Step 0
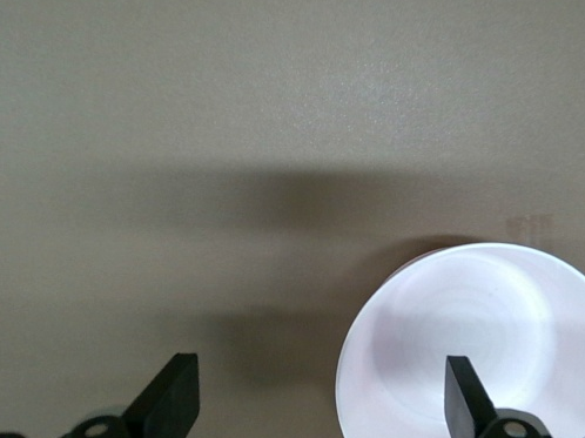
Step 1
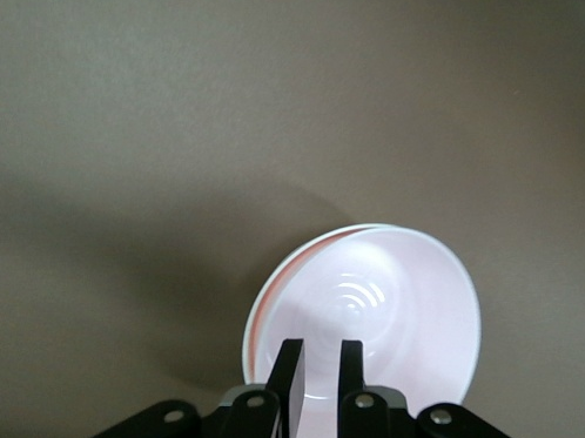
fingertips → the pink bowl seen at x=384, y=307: 4 inches.
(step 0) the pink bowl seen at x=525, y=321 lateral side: Right.
